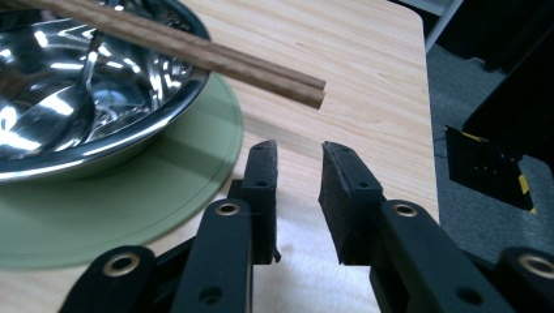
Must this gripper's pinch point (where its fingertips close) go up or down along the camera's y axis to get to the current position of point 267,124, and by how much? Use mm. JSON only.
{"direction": "up", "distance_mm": 27}

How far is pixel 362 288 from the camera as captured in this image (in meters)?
0.131

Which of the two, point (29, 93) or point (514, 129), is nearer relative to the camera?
point (29, 93)

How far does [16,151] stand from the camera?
0.121 metres

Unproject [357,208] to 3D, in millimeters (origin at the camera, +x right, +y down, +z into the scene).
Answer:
(21, 14, 74)

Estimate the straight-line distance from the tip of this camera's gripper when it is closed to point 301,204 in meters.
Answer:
0.044

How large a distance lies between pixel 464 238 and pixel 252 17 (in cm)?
100.7

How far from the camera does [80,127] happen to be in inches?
5.28

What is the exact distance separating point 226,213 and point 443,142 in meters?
1.348

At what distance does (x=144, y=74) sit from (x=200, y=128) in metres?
0.042

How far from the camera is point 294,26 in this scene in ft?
0.880

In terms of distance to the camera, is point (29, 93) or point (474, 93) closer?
point (29, 93)

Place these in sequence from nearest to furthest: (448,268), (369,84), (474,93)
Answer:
(448,268), (369,84), (474,93)

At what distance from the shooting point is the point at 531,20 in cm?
150.2

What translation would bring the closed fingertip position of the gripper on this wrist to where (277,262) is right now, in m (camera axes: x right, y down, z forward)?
(-0.008, 0.043, 0.018)

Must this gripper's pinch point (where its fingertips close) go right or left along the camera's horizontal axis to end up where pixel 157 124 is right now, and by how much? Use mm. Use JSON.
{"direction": "left", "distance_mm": 50}

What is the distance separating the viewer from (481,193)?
1.063 m

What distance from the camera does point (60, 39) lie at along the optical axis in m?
0.148

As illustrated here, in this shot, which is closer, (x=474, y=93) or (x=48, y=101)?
(x=48, y=101)

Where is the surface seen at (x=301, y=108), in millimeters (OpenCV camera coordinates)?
(17, -33, 198)

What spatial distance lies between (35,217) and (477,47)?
83.74 inches

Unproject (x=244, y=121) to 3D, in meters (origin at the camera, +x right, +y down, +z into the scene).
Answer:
(-0.020, -0.022, 0.180)

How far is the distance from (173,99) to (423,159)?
6.48 inches

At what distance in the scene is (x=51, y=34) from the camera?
147 millimetres

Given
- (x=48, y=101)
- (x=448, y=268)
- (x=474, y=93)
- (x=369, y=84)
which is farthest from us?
(x=474, y=93)

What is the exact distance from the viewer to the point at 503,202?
41.63 inches

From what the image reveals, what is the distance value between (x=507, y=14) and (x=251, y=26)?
6.220 ft
